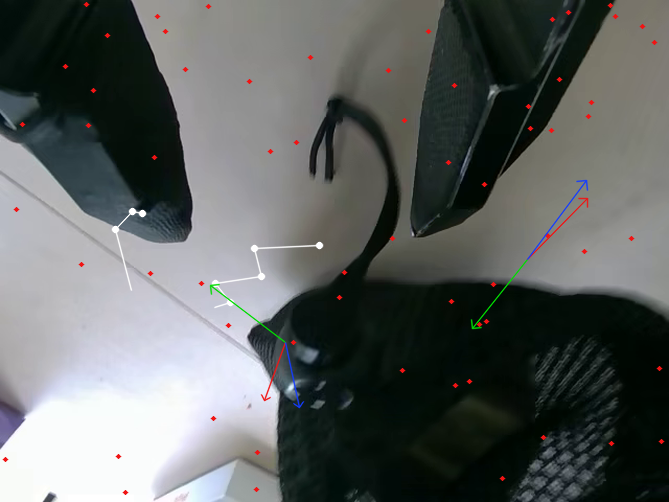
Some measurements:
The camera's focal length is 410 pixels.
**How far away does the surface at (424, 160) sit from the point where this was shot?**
94 millimeters

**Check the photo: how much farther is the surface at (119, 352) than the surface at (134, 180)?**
173 millimeters

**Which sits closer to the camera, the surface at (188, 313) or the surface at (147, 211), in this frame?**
the surface at (147, 211)

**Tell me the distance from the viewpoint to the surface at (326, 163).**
134 millimeters

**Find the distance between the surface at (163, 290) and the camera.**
198 millimeters

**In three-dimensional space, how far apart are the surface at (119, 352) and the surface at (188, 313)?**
69 millimeters

